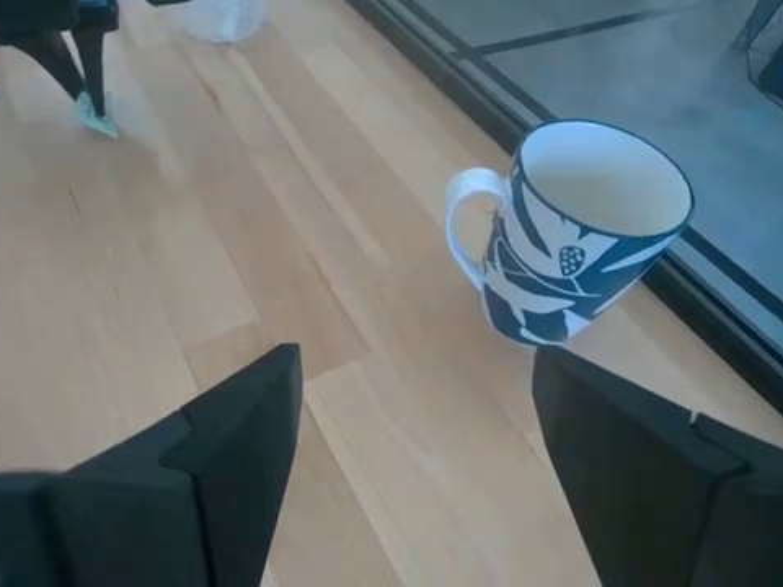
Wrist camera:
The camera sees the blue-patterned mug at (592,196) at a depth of 0.295 metres.
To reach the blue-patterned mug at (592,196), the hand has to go right.
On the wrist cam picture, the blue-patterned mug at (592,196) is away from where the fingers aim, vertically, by 0.003 metres up.
